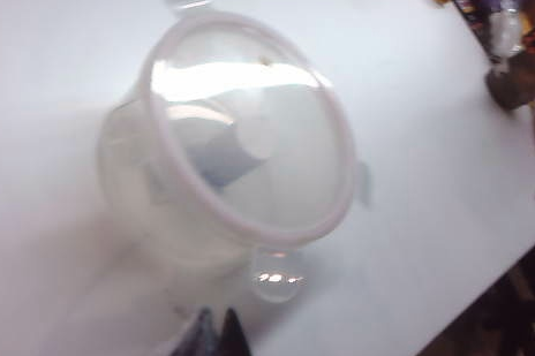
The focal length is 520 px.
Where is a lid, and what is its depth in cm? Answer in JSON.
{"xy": [254, 131], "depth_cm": 32.5}
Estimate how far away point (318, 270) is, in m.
0.40
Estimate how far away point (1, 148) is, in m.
0.29
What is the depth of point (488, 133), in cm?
70.7
